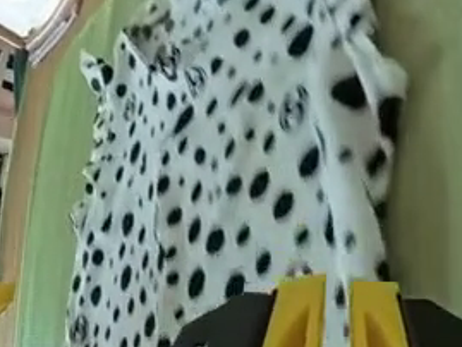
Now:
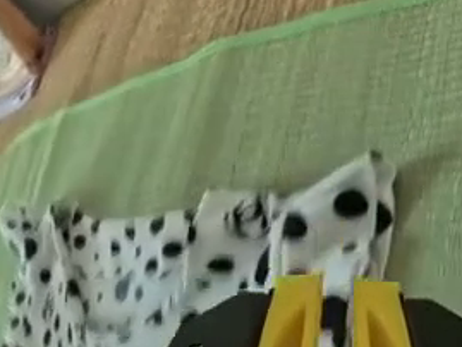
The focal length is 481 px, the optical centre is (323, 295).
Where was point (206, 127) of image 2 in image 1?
out of view
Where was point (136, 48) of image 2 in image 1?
out of view
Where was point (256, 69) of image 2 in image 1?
out of view
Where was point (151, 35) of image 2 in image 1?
out of view
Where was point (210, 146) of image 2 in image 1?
out of view
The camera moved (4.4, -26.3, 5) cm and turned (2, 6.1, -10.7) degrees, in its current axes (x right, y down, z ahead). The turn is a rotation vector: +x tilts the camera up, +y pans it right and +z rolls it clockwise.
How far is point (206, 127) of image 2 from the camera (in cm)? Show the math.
Match in image 1: out of view, so can't triangulate
Depth ≈ 35.8 cm
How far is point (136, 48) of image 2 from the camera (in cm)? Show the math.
Match in image 1: out of view, so can't triangulate
Depth ≈ 47.9 cm
